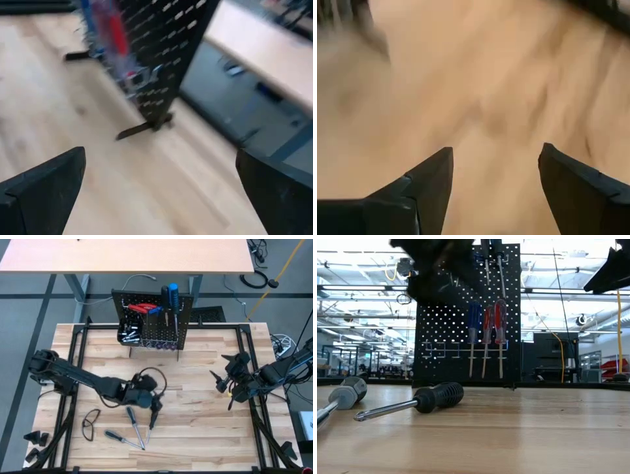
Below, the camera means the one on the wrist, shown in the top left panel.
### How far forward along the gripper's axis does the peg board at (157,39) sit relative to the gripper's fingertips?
Approximately 22.6 centimeters.

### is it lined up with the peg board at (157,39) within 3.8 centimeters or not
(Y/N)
N

